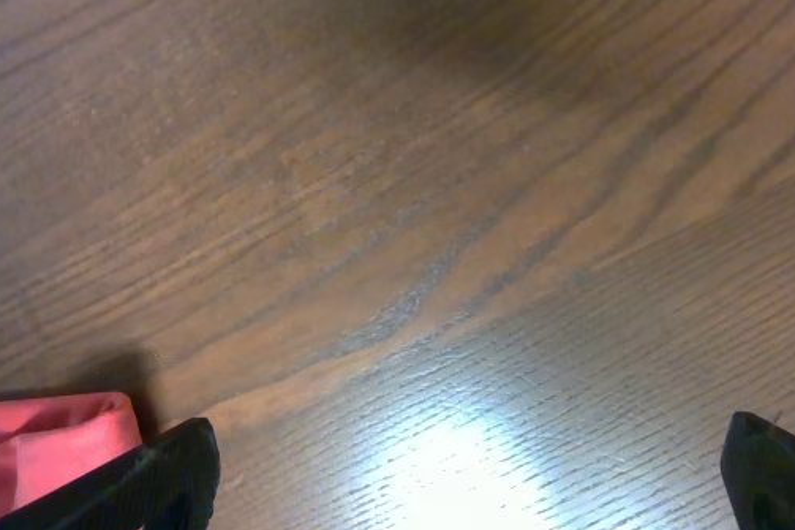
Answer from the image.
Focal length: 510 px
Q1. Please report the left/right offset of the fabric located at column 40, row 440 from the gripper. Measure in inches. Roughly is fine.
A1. Close to 7 inches left.

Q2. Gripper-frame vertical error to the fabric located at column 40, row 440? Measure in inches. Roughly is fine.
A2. Move 3 inches down.

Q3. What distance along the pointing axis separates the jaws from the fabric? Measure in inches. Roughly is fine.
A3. 4 inches or so.

